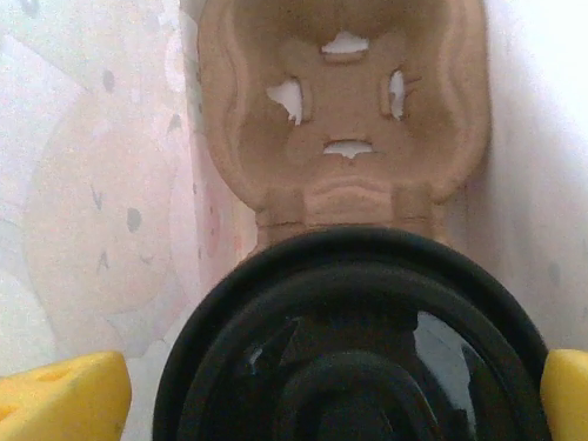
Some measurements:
Straight-line check: does the brown pulp carrier @ (338,65) lie within 80mm of the fingertips? Reply YES or NO.
NO
To reach where the brown pulp carrier @ (338,65) sits, must the round black lid @ (352,363) move closer to the camera or farther from the camera?
farther
Vertically in the frame, which direction is the brown pulp carrier @ (338,65) from the round black lid @ (352,363): down or up?
up
